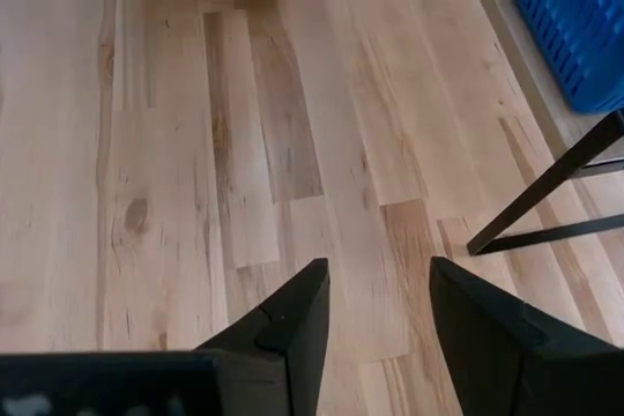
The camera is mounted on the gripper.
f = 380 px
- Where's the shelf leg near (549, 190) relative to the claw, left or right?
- Right
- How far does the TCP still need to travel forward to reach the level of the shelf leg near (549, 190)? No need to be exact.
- ~9 cm
